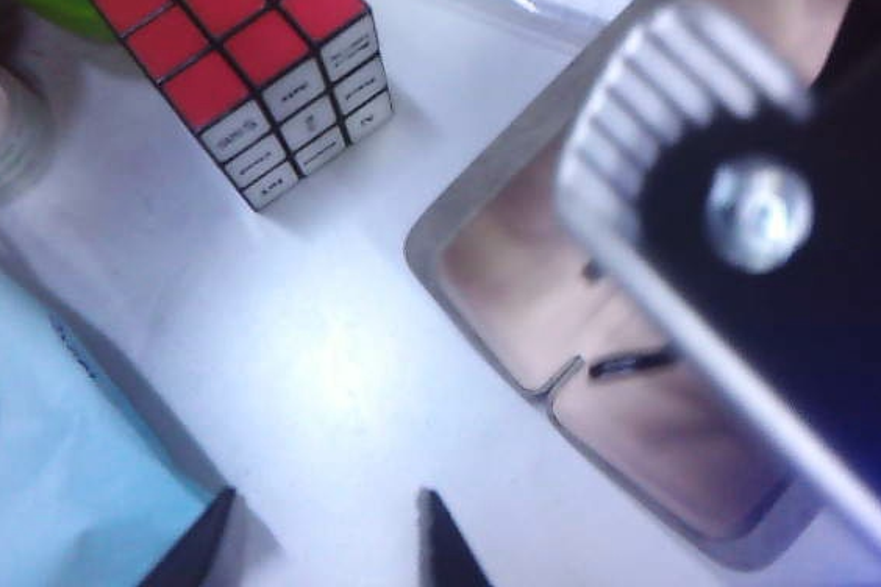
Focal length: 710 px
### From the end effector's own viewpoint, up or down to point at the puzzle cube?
up

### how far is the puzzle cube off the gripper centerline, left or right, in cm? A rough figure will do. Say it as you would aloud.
three centimetres left

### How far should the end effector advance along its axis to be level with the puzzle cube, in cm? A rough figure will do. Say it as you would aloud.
twelve centimetres

